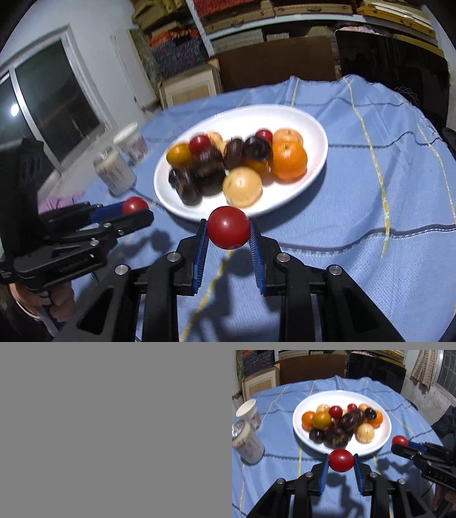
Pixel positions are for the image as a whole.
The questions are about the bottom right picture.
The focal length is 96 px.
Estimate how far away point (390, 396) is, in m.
0.422
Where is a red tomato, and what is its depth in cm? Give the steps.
Location: (341, 460)
Edges: (331, 451), (350, 470)
Size in pixels = sqrt((350 - 331)^2 + (470 - 451)^2) = 27 px
Physical size ≈ 3.0 cm
Depth = focal length * physical size / size in pixels = 96 * 3.0 / 27 = 10.7 cm
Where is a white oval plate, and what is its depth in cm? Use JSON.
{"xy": [382, 439], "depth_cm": 19.9}
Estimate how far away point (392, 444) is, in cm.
13.5
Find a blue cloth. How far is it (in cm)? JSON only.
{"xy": [279, 442], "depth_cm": 19.5}
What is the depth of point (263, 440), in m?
0.190
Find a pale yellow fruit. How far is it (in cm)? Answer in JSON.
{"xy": [365, 433], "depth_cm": 19.4}
